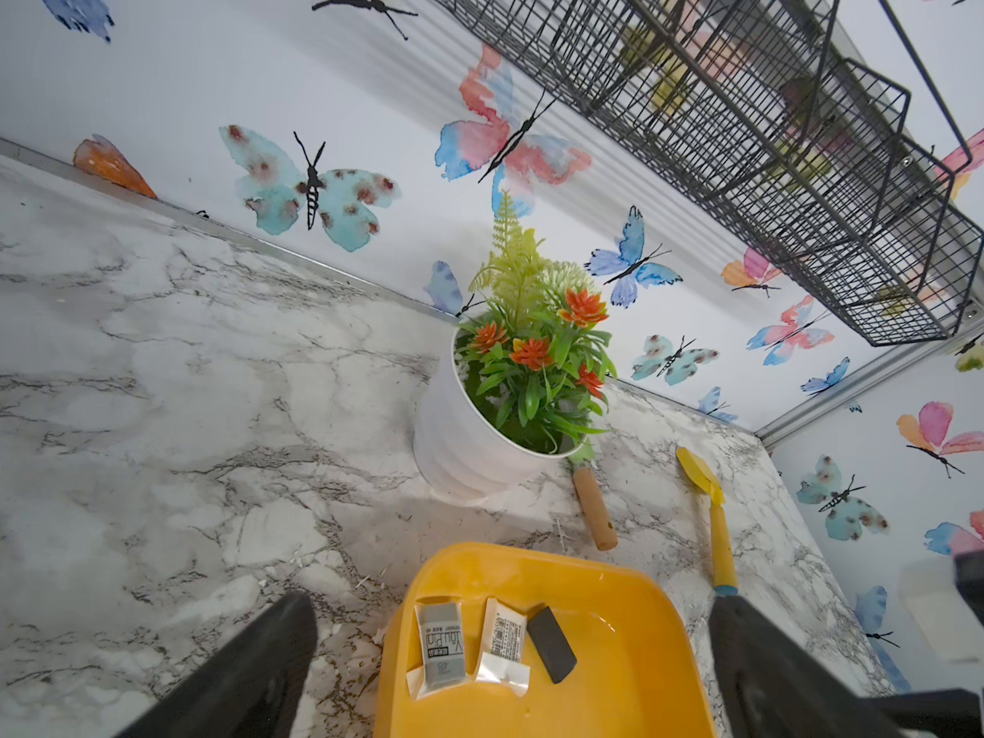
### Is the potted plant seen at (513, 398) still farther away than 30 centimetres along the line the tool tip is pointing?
nope

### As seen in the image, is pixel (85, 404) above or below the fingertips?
above

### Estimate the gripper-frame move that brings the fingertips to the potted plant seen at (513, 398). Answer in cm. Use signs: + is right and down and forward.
0.3, 5.7, 19.3

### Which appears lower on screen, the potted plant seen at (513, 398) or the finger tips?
the finger tips

